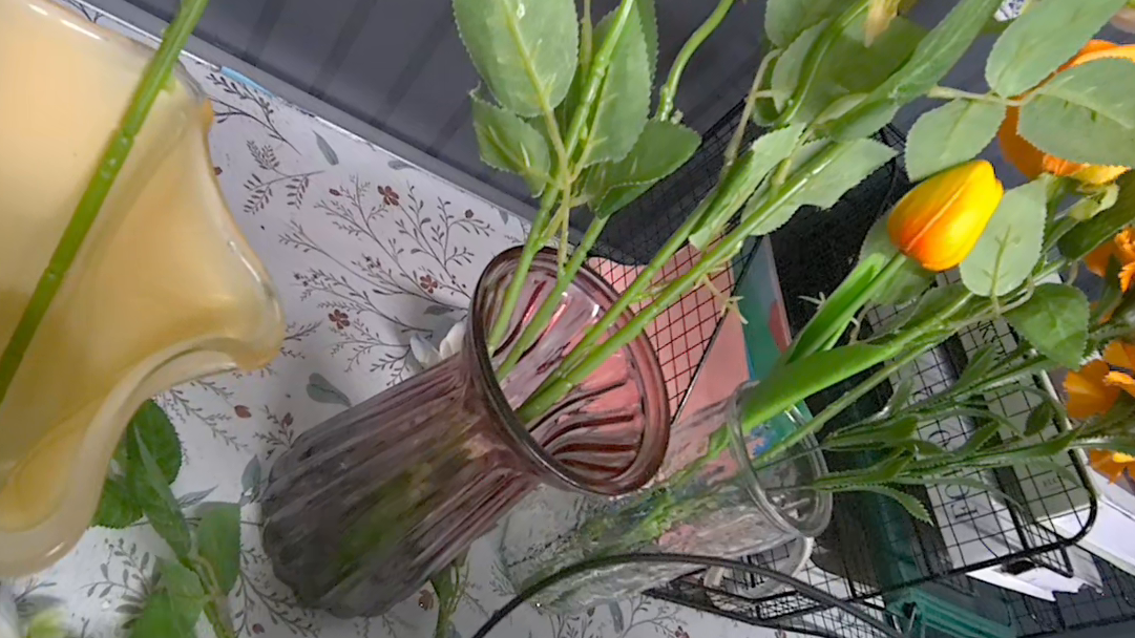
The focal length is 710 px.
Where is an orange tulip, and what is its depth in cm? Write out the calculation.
Position in the image: (937, 221)
Edge pixels: (921, 184), (977, 239)
Apparent size = √((977 − 921)² + (239 − 184)²) = 78 px
True size ≈ 3.2 cm
Distance from the camera = focal length × true size ÷ apparent size = 710 × 3.2 ÷ 78 = 29.1 cm
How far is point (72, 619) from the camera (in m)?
0.321
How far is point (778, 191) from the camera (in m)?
0.270
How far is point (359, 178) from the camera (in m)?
0.548
